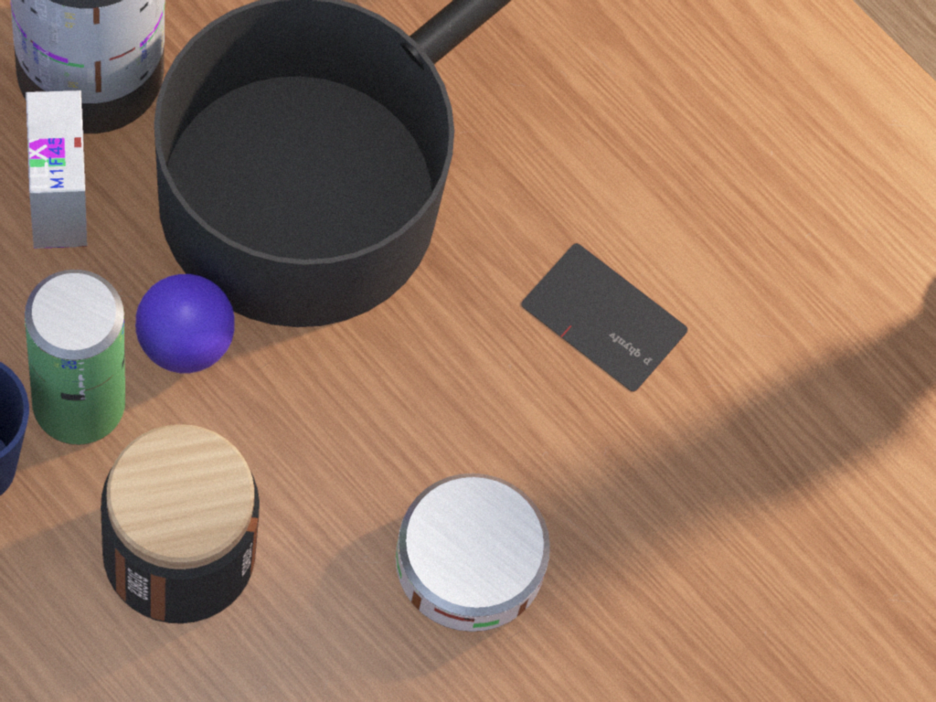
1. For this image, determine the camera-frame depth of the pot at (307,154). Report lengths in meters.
Maybe 2.03 meters.
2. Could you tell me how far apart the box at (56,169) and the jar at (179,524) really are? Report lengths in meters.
Around 0.23 meters, point to point.
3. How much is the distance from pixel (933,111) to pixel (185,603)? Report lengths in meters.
Straight line: 0.56 meters.
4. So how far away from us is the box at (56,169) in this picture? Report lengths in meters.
About 1.93 meters.
